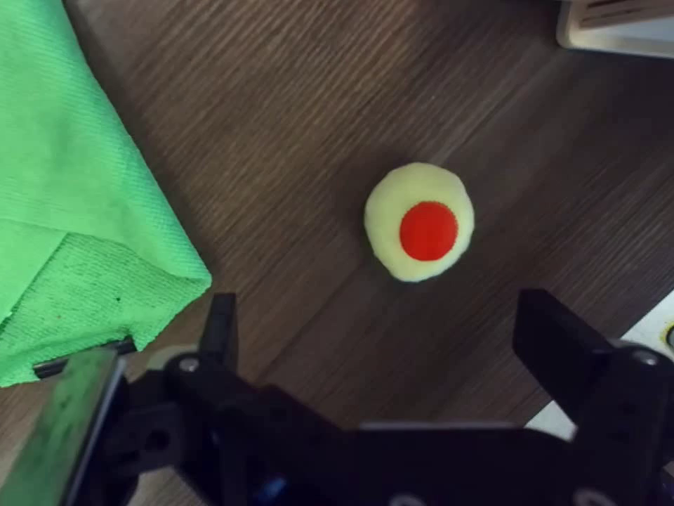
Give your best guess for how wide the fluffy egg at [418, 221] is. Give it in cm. 5.0 centimetres
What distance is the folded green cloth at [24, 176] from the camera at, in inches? 8.6 inches
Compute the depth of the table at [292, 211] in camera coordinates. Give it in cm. 25.6 centimetres
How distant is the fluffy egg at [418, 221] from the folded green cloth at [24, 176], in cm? 17.2 centimetres
